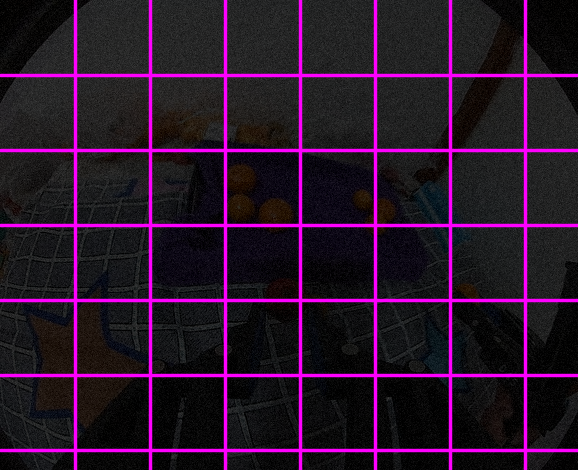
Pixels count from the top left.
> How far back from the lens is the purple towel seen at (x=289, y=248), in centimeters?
About 25 cm.
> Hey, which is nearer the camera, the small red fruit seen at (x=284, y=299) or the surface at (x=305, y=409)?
The small red fruit seen at (x=284, y=299).
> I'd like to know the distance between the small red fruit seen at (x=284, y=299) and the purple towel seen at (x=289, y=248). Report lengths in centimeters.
About 14 cm.
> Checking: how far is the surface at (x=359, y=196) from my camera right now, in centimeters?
About 33 cm.
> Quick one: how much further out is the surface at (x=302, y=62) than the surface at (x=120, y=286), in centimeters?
About 11 cm.
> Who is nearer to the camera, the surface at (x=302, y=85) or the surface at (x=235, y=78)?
The surface at (x=235, y=78).
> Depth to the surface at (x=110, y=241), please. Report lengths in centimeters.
About 19 cm.
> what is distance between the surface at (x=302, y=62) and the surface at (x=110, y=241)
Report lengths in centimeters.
About 38 cm.
